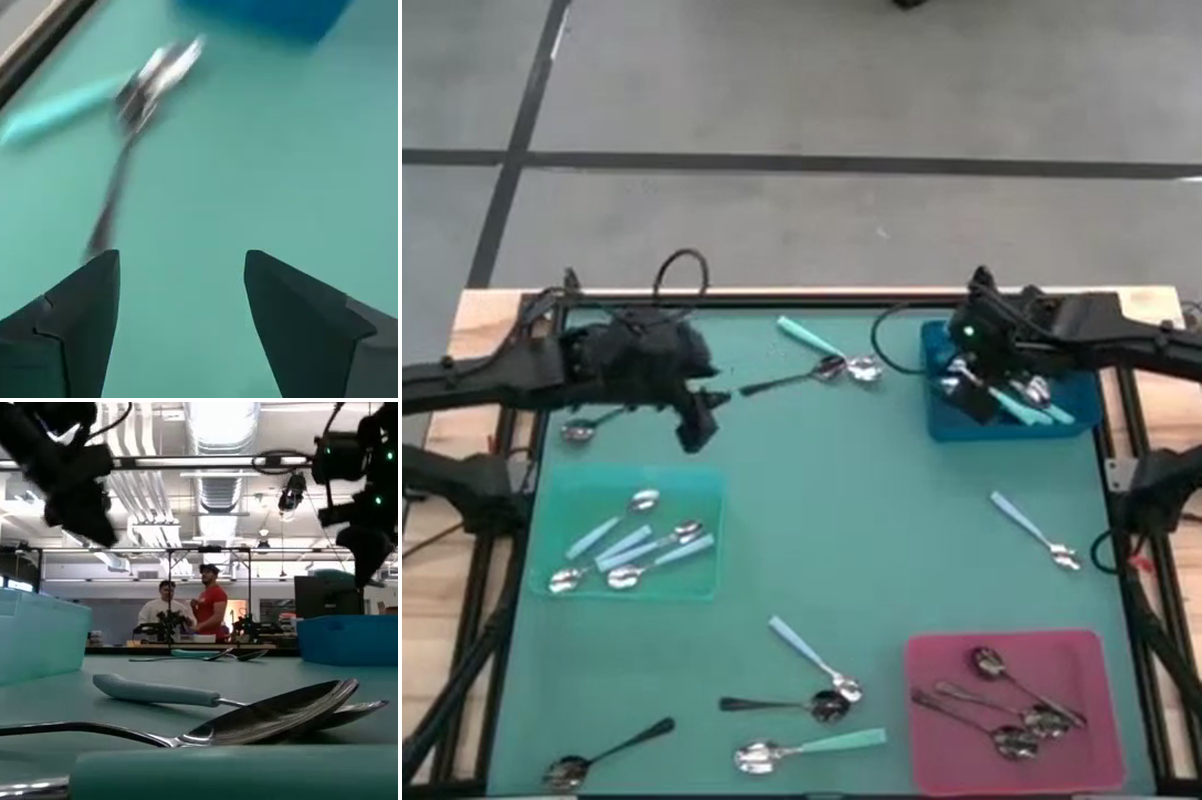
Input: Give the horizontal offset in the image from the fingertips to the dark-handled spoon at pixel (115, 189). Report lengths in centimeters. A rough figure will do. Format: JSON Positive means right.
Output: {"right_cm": -4}
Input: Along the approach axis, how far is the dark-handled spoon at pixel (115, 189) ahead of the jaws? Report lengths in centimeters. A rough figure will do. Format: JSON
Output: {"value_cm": 19}
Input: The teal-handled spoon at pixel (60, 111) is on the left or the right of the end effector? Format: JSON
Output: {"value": "left"}
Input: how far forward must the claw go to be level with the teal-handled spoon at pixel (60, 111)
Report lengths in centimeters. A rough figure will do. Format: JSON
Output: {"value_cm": 23}
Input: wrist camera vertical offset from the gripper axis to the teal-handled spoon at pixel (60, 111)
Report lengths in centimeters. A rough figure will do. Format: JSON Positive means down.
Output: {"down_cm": -2}
